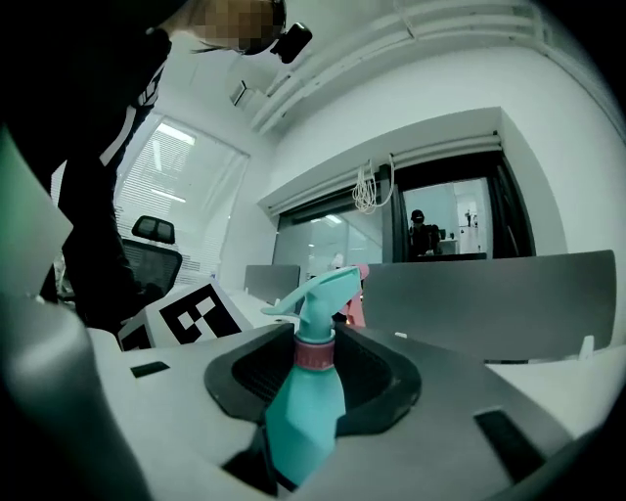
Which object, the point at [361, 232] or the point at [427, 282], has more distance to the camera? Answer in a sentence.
The point at [361, 232] is the farther one.
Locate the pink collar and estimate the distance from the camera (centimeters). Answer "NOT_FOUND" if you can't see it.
[315, 355], 8.8 centimeters
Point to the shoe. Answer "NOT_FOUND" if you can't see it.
NOT_FOUND
